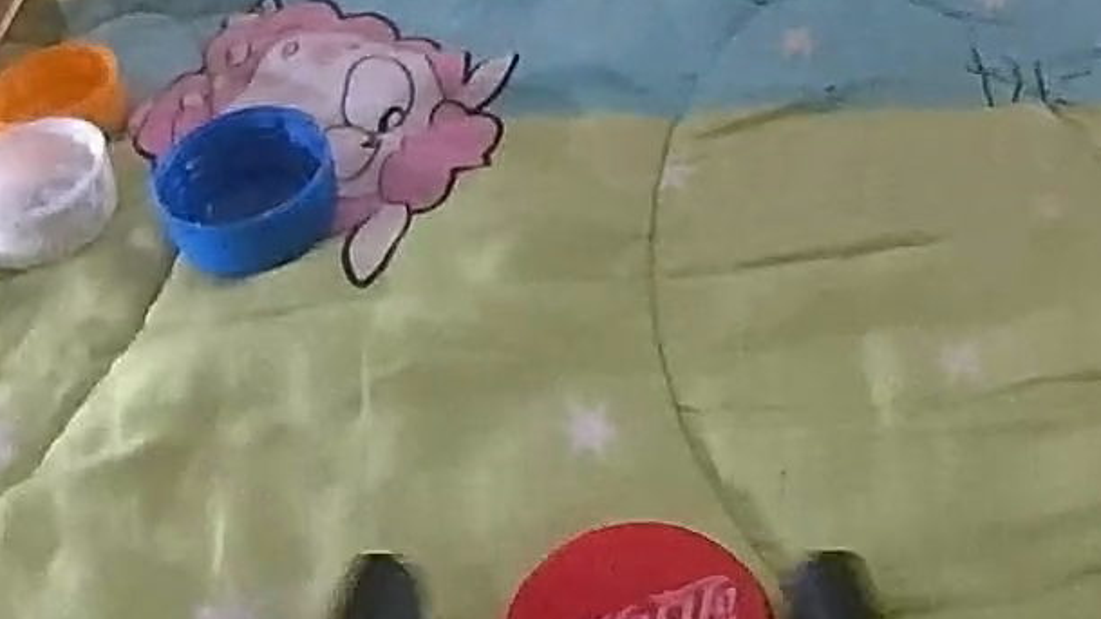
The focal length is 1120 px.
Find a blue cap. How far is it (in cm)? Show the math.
Position in the image: (248, 187)
Opposite edges: (166, 226), (329, 156)
Size in pixels = √((329 - 166)² + (226 - 156)²) = 177 px
Real size ≈ 3.0 cm
Depth = focal length × real size / size in pixels = 1120 × 3.0 / 177 = 19.0 cm
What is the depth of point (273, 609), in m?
0.13
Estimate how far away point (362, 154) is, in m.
0.19
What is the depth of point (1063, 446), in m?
0.14
